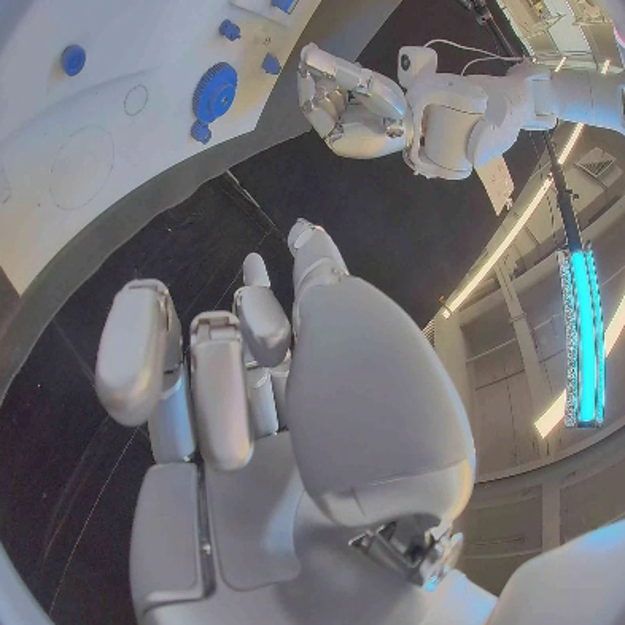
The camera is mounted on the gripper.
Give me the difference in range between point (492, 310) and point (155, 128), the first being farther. The distance from the camera to point (492, 310) exceeds that to point (155, 128) by 2157 millimeters.
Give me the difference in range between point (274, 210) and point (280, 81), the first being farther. The distance from the camera to point (274, 210) exceeds that to point (280, 81) by 693 millimeters.
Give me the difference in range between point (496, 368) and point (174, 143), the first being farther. The distance from the camera to point (496, 368) exceeds that to point (174, 143) by 1965 millimeters.
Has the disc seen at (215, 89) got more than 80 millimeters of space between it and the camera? Yes
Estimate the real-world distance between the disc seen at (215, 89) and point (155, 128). Point (155, 128) lies at a distance from the disc seen at (215, 89) of about 72 millimeters.
